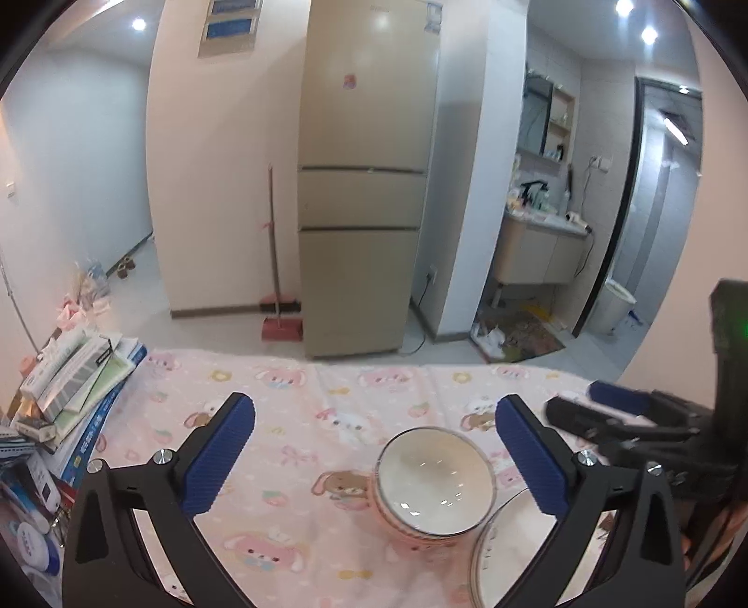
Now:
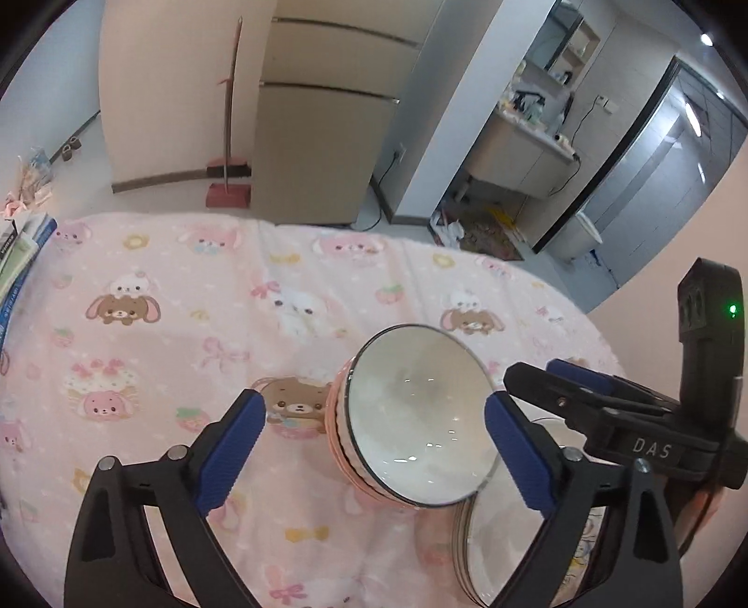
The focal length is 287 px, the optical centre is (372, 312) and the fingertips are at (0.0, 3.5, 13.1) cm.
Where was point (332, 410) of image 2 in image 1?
[372, 485]
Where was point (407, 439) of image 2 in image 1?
[426, 499]
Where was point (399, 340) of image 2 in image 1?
[416, 437]
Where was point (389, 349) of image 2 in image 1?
[409, 444]
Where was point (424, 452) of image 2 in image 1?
[439, 508]
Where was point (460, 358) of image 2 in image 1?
[460, 446]
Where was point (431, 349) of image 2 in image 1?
[439, 442]
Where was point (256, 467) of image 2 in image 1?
[319, 529]
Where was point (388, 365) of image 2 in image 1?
[410, 455]
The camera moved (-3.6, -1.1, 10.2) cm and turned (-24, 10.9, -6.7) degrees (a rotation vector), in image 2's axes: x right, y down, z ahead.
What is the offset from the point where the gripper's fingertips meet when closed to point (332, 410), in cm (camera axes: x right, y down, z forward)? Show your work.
Match in image 1: (372, 485)
Lens distortion: too large to triangulate
Depth by eye ≈ 15.2 cm
Right of the camera ≈ -2.2 cm
Down from the camera ≈ 5.4 cm
Offset = (right, down, depth) - fingertips = (-2.2, 5.4, 15.2) - (0.0, 3.5, 13.1) = (-2.2, 1.9, 2.1) cm
Is that point where the fingertips would close? no
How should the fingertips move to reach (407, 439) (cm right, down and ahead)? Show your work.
Match in image 1: (426, 499)
Lens distortion: too large to triangulate
Depth by eye ≈ 17.6 cm
Right of the camera ≈ 2.3 cm
Down from the camera ≈ 8.4 cm
Offset = (right, down, depth) - fingertips = (2.3, 8.4, 17.6) - (0.0, 3.5, 13.1) = (2.3, 4.9, 4.5) cm
Is that point where the fingertips would close? no
